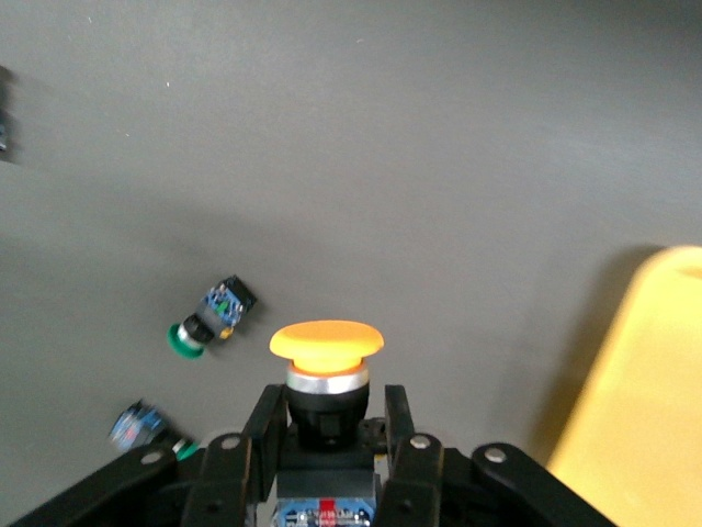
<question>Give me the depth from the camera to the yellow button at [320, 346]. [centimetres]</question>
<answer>13.8 centimetres</answer>
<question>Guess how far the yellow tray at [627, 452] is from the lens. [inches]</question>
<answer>14.7 inches</answer>
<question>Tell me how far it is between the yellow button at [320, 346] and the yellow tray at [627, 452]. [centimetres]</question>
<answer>37.4 centimetres</answer>
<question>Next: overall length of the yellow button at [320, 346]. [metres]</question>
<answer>0.037 metres</answer>
